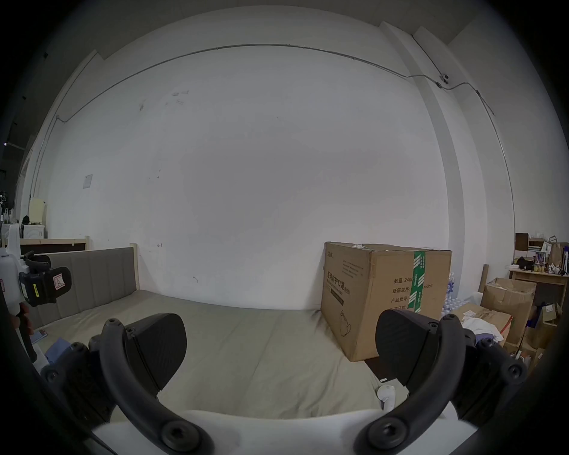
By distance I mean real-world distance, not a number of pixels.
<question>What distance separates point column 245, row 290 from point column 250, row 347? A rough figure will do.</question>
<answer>Approximately 51 cm.</answer>
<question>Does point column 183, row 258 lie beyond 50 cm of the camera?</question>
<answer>Yes.</answer>
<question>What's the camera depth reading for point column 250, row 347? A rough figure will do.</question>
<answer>Approximately 65 cm.</answer>
